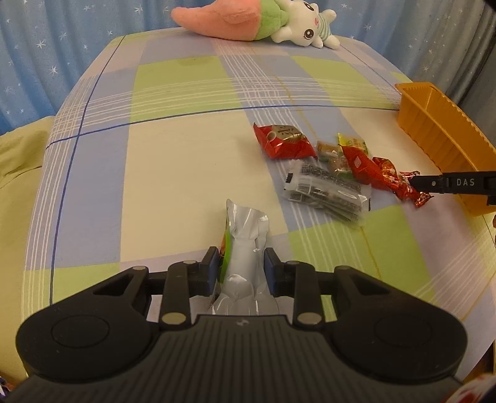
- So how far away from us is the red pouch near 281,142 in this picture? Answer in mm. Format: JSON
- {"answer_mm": 215}
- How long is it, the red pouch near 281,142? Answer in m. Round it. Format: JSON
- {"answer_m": 0.05}
